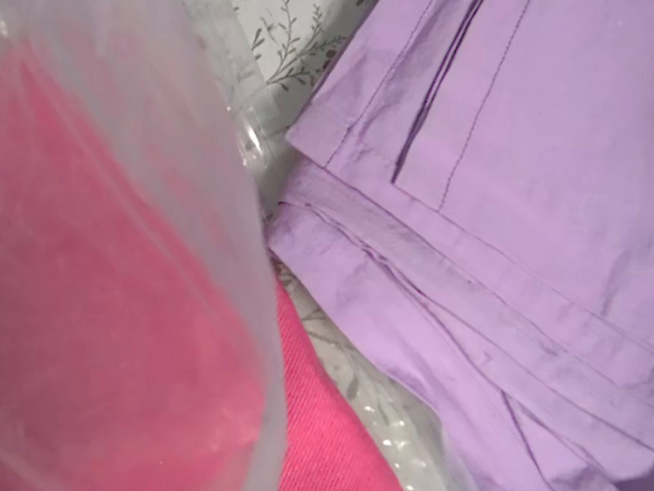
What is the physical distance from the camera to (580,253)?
0.771 feet

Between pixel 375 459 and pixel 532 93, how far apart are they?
139 mm

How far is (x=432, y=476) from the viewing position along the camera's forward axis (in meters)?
0.23

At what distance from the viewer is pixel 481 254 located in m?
0.22

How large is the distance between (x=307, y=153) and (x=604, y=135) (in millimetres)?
112

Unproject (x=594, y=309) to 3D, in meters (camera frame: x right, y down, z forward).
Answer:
(0.090, 0.021, 0.232)

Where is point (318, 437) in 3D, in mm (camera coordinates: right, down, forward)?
(-4, 59, 197)

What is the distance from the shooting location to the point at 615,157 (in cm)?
24.5

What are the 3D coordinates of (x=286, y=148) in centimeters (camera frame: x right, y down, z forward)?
(-1.9, -3.8, 24.9)

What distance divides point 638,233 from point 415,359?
9.3 centimetres

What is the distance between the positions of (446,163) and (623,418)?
0.330 ft

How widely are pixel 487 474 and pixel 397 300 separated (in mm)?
66

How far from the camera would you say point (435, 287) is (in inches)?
8.51

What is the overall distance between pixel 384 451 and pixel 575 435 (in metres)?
0.06

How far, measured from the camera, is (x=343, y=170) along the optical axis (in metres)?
0.21

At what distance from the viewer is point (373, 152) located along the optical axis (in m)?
0.22

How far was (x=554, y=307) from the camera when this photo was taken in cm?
22.7

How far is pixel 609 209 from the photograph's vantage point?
0.789 ft
